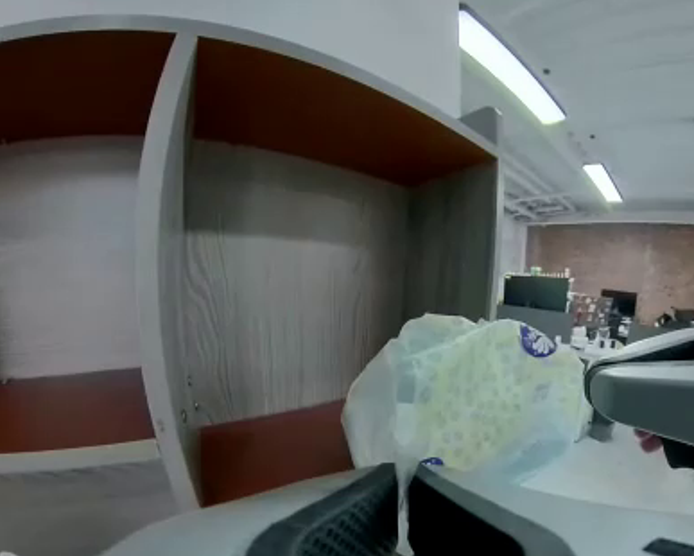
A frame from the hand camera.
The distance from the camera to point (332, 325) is 29.6 cm.
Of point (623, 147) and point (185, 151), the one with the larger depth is point (623, 147).
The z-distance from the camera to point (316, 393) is 28.6 cm.
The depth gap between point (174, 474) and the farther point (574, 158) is 223.0 cm.
